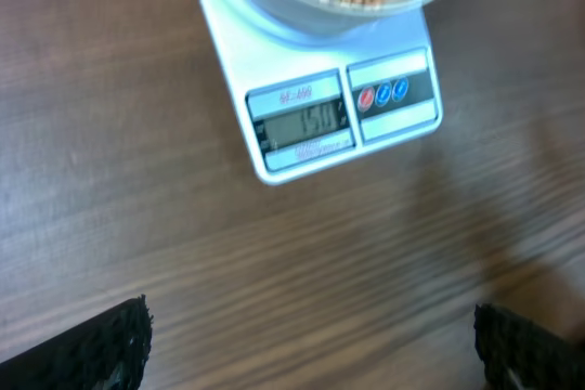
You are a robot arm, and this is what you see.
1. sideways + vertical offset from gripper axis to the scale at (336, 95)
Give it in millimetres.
right 10 millimetres, then up 27 millimetres
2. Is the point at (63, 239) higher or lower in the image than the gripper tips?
higher
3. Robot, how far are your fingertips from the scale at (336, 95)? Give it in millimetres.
180 millimetres
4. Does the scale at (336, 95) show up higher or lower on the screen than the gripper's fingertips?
higher
